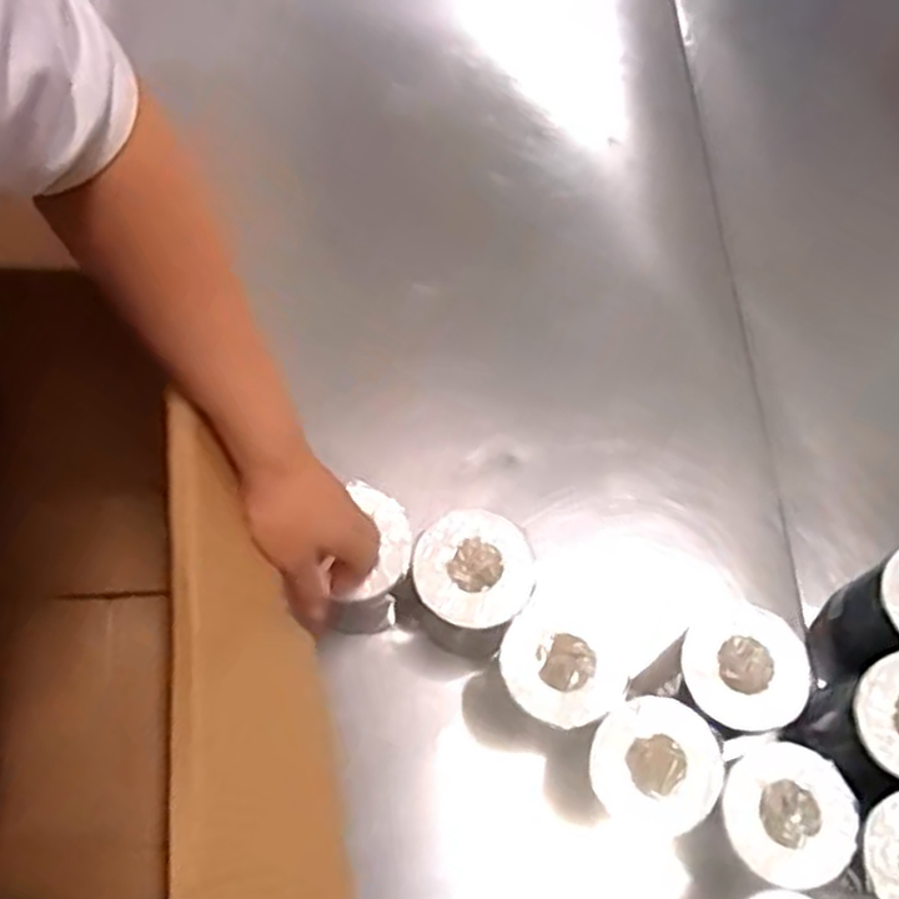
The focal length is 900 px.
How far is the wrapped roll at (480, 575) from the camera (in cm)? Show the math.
Edge pixels: (471, 509), (471, 659)
Real size ≈ 12.5 cm
Size in the image = 659 - 509 = 150 px
Depth = focal length * real size / size in the image = 900 * 12.5 / 150 = 75.0 cm
